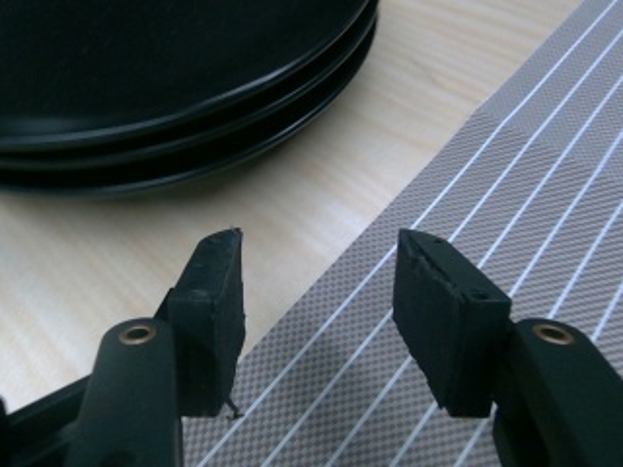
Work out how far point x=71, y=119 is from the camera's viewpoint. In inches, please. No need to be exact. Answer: Around 5 in
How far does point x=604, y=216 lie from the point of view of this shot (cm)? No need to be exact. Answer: Around 16 cm
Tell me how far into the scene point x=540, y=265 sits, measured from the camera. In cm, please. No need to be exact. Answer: Around 15 cm
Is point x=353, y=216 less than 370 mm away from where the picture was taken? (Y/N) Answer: Y
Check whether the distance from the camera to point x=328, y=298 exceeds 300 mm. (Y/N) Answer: N
